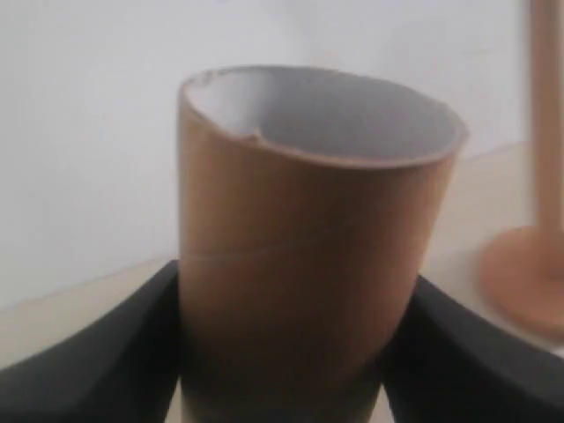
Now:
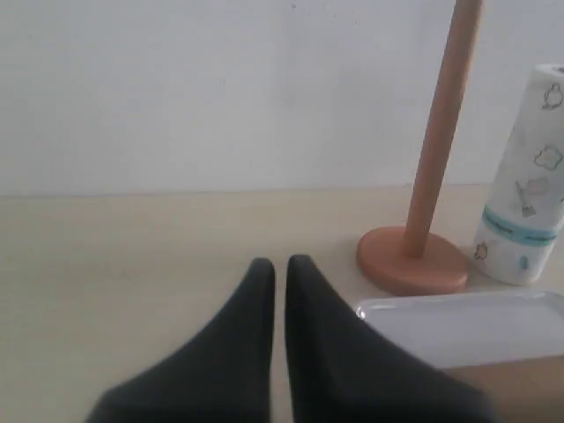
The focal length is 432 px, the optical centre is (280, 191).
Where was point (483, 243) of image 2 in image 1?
out of view
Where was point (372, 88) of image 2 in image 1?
[453, 56]
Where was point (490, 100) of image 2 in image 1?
out of view
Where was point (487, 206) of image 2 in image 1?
out of view
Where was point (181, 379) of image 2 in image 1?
on the gripper
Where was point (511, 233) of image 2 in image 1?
out of view
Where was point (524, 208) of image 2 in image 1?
out of view
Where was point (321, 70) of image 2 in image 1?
[382, 60]
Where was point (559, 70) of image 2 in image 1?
out of view
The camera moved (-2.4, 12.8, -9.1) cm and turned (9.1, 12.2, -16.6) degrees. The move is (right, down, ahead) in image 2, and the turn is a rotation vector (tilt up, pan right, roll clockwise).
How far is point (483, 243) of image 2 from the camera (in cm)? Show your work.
Same point in image 1: out of view, so can't triangulate
Depth by eye ≈ 51.7 cm
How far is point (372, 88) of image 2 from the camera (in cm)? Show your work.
Same point in image 1: (453, 56)
Lens distortion: small
Without the rotation = (453, 56) rotated by (-9.1, -12.2, 16.6) degrees = (370, 171)
Shift in y = 171 - 88 = 83 px
Pixels from centre = 171 - 191 = -20 px
Depth = (focal length * move down - pixels from centre * move ahead) / shift = (432 * 12.8 - (-20) * (-9.1)) / 83 = (5529.6 - 182) / 83 = 5347.6 / 83 = 64.4 cm
